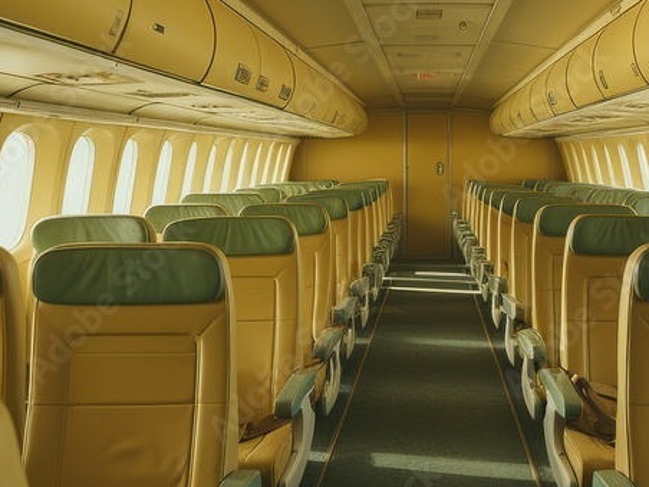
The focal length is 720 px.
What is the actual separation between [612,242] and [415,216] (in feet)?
47.6

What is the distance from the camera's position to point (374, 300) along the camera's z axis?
11079 mm

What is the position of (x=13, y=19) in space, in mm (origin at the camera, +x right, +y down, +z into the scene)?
(-1148, -837, 2978)

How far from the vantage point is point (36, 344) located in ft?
8.91

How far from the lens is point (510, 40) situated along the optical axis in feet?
28.8

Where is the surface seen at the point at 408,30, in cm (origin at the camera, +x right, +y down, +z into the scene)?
(93, -227, 786)

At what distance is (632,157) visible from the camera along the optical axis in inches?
498

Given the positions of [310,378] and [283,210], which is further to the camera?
[283,210]

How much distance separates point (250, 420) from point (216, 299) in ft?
4.44

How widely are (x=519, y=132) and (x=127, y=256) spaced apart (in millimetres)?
12664

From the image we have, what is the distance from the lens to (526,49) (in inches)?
366

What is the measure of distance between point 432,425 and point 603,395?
2.22m

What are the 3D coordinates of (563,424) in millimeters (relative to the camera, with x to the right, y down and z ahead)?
(1213, 918, 3502)

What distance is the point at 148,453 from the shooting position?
8.54ft

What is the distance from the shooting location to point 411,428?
18.4 ft

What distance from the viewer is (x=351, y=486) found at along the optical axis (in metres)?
4.57

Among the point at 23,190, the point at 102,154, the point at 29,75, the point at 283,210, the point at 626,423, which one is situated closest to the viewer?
the point at 626,423

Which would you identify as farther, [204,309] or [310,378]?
[310,378]

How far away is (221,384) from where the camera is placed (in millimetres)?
2625

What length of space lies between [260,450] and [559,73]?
6698 mm

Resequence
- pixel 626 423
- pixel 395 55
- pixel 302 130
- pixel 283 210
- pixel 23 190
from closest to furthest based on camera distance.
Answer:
pixel 626 423 < pixel 283 210 < pixel 23 190 < pixel 395 55 < pixel 302 130

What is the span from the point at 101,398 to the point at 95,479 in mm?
276

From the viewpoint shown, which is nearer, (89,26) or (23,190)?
(89,26)
